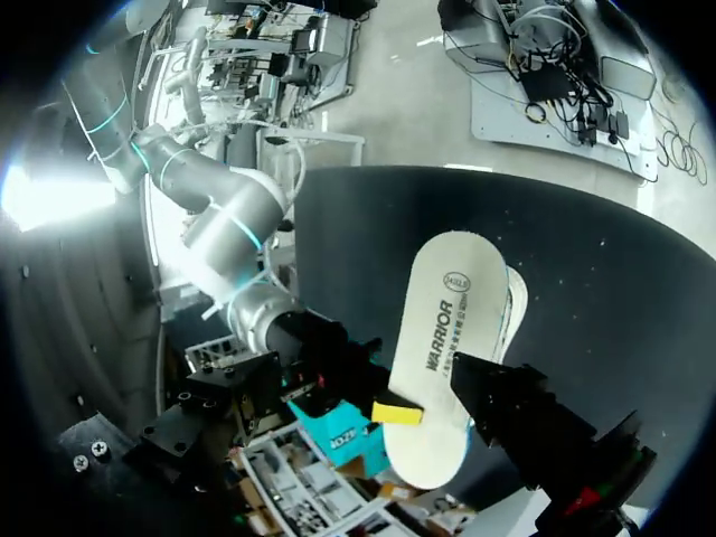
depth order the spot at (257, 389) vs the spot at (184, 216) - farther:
The spot at (184, 216).
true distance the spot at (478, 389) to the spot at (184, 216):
16.9 feet.
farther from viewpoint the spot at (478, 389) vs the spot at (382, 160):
The spot at (382, 160).
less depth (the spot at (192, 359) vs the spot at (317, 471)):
The spot at (317, 471).
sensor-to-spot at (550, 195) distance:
0.6 feet.
